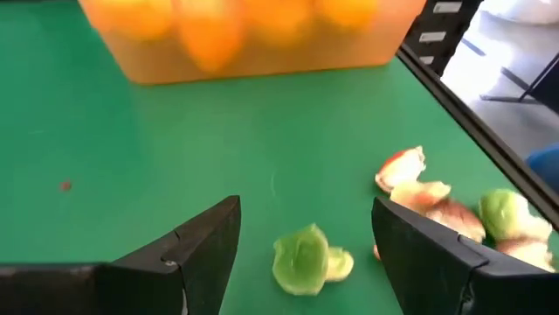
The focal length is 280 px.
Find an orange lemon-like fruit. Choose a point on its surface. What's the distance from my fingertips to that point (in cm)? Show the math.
Where the fingertips would meet: pixel (308, 210), depth ~ 11.0 cm
Orange lemon-like fruit: pixel (210, 18), depth ~ 19.6 cm
Ahead = object depth - fingertip depth = 19.6 - 11.0 = 8.6 cm
Right of the fingertips ~ -6.0 cm
Down from the fingertips ~ -11.8 cm
Total distance = sqrt(ahead**2 + right**2 + down**2) = sqrt(8.6**2 + (-6.0)**2 + (-11.8)**2) = 15.8 cm
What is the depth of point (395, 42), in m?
0.243
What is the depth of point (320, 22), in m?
0.216
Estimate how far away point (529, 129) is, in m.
1.457
